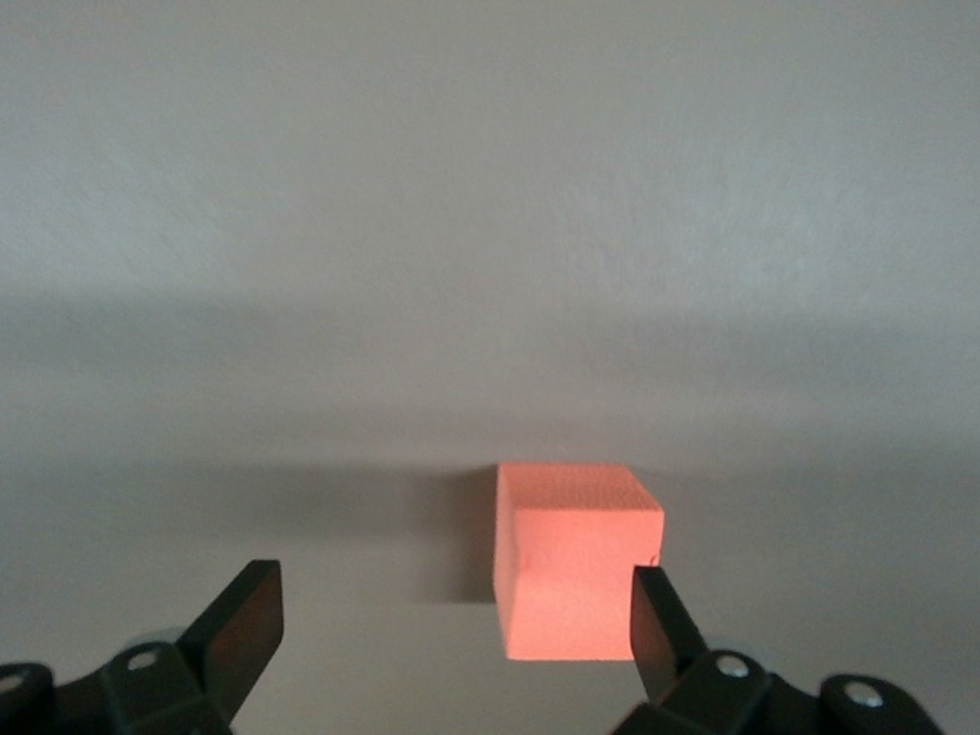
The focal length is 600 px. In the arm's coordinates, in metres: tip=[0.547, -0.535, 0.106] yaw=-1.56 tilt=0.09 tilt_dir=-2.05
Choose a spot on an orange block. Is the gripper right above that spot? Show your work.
Orange block: at (576, 524)
Going straight down, the gripper lands at: (454, 479)
Offset right in the image ≈ 0.045 m
Offset up in the image ≈ -0.001 m
Image right, in the arm's axes = (cos(yaw), sin(yaw)) = (cos(-1.56), sin(-1.56)) = (0.011, -1.000)
Image up, in the arm's axes = (-sin(yaw), cos(yaw)) = (1.000, 0.011)
Move = offset right × image right + offset up × image up = 0.045 × (0.011, -1.000) + (-0.001) × (1.000, 0.011) = (-0.001, -0.045) m
New position = tip + move = (0.547, -0.535) + (-0.001, -0.045) = (0.546, -0.580) m
Distance to move = √((-0.001)² + (-0.045)²) = 0.045 m
Lined up (within 0.02 m)? 0.045 ≥ 0.02, so no
